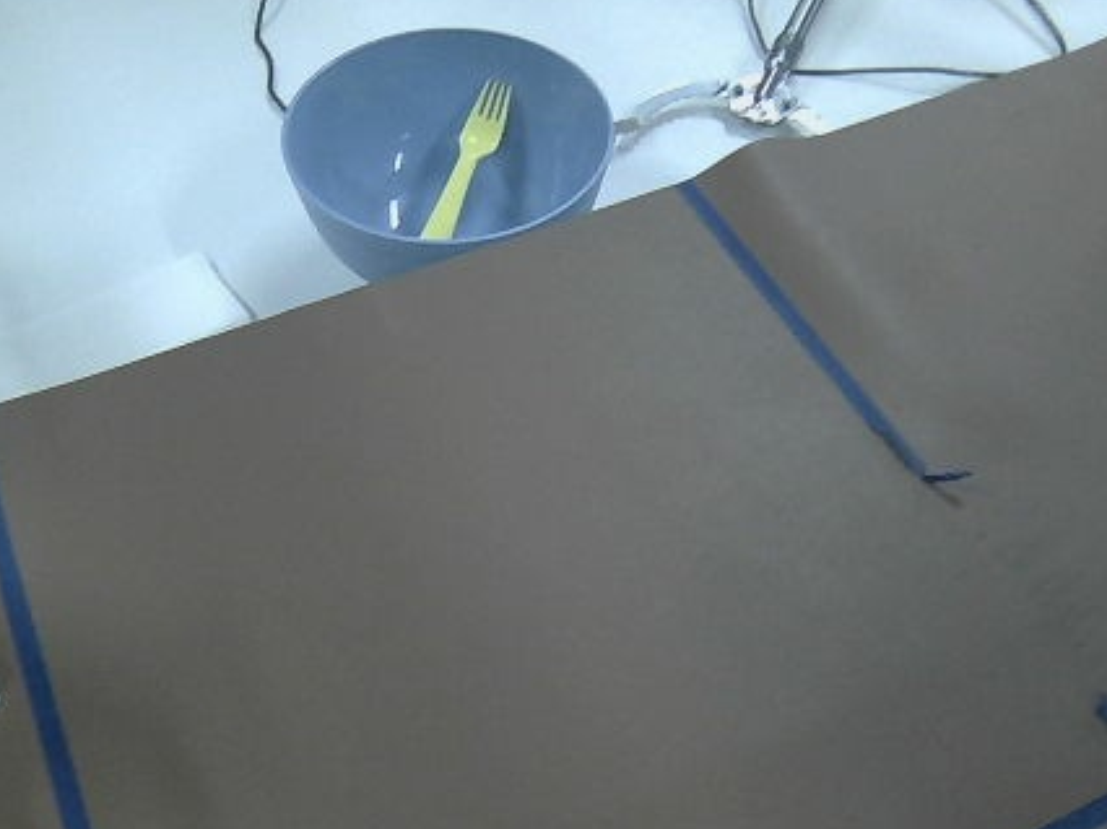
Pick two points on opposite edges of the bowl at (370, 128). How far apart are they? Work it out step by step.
Actual span ≈ 19.0 cm
Opposite edges: (298, 187), (596, 87)
Span in the image = sqrt((596 - 298)^2 + (187 - 87)^2) = 314 px
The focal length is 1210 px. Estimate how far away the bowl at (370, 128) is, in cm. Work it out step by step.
Distance = focal length * actual span / span in the image = 1210 * 19.0 / 314 = 73.2 cm
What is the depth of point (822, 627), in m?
0.51
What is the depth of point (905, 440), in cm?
55.1
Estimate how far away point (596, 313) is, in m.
0.59
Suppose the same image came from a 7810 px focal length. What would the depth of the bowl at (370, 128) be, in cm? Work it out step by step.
Distance = focal length * actual span / span in the image = 7810 * 19.0 / 314 = 472.6 cm
